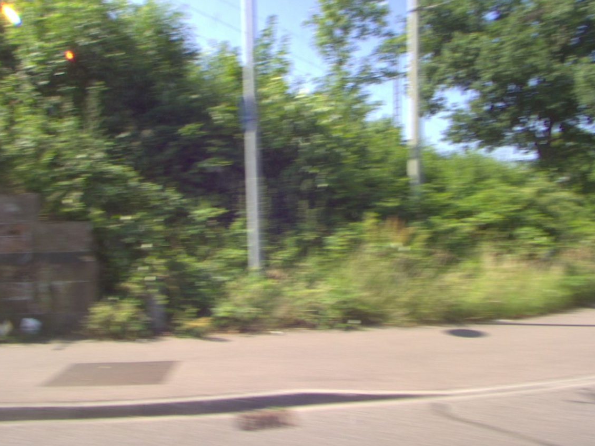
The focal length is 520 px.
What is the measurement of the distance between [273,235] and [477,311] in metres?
3.70

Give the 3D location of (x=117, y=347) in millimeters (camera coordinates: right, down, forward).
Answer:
(-2478, 1646, 6889)

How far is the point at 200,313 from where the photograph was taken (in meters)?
7.91

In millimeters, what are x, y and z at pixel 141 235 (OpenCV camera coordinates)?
(-2507, 201, 8153)

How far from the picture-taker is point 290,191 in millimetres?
10319

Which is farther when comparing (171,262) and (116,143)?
(116,143)

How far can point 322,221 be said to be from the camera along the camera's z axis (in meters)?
10.2

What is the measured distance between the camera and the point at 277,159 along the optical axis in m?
11.0

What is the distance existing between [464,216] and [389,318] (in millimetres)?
4440

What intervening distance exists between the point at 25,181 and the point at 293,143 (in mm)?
5353

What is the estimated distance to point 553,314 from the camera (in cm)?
964

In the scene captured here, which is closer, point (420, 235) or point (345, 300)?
point (345, 300)

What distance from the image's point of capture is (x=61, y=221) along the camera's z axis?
25.5ft

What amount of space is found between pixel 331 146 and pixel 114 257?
4.95 meters

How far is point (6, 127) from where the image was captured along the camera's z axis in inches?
316

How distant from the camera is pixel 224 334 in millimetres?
7425

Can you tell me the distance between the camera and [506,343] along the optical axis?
7407 mm

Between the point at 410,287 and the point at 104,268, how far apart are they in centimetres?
507

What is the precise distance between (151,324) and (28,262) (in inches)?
81.5

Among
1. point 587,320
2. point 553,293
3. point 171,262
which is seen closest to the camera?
point 171,262

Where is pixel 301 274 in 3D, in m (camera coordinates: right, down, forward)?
(0.06, 0.82, 8.59)

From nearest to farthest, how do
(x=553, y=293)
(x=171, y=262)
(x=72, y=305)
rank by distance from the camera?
(x=72, y=305) < (x=171, y=262) < (x=553, y=293)

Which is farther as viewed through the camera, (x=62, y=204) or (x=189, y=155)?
(x=189, y=155)
